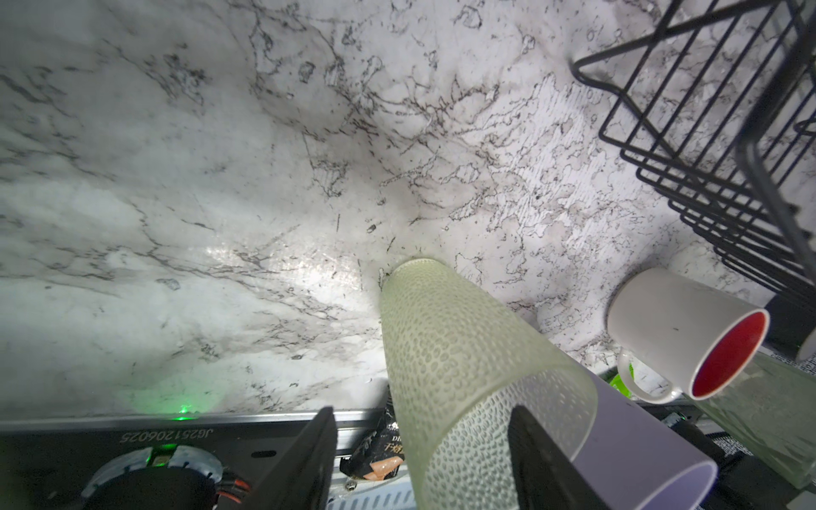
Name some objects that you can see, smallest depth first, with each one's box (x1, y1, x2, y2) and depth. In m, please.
1. white mug: [607, 268, 770, 404], 0.219 m
2. black snack packet: [340, 391, 405, 481], 0.221 m

